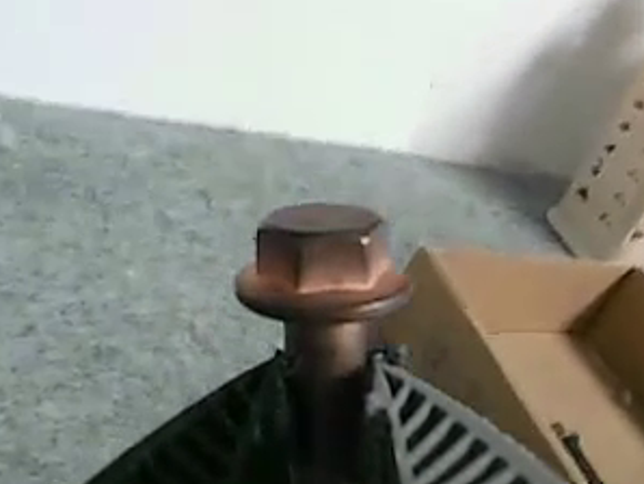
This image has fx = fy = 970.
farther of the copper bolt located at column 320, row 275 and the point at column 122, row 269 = the point at column 122, row 269
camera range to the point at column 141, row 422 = 34 cm
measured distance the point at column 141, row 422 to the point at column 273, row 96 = 24 cm
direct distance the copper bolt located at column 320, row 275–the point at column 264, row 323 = 31 cm
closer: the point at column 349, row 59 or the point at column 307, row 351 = the point at column 307, row 351
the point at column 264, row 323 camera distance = 42 cm
